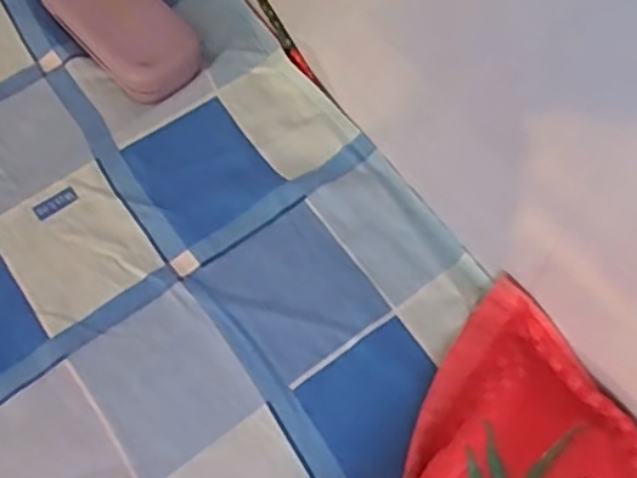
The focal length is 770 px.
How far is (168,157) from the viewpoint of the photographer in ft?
1.847

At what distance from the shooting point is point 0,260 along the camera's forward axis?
53.7 centimetres

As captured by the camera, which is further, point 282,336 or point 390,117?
point 390,117

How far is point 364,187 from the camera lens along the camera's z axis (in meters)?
0.548

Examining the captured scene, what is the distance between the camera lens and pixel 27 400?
0.493 metres

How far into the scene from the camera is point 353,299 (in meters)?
0.513

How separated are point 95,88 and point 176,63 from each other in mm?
76

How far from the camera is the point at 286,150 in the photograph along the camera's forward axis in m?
0.563

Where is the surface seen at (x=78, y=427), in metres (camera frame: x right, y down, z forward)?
(-0.148, 0.116, 0.488)

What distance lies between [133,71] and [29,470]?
27.5 cm

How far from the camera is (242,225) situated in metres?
0.537

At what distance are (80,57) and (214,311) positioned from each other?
9.38 inches

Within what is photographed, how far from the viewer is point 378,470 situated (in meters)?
0.469

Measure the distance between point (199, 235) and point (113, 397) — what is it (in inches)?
4.69

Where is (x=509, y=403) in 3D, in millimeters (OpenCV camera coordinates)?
(115, 98, 465)

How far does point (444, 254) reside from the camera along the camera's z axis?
0.525 m

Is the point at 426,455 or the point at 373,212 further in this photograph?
the point at 373,212

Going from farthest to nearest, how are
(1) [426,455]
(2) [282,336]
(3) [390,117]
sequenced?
1. (3) [390,117]
2. (2) [282,336]
3. (1) [426,455]

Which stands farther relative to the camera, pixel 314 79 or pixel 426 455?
pixel 314 79

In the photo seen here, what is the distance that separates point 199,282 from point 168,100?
0.490ft

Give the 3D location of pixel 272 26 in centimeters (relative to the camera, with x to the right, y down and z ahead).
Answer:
(-3.5, -16.2, 57.7)

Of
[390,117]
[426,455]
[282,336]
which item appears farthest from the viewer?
[390,117]
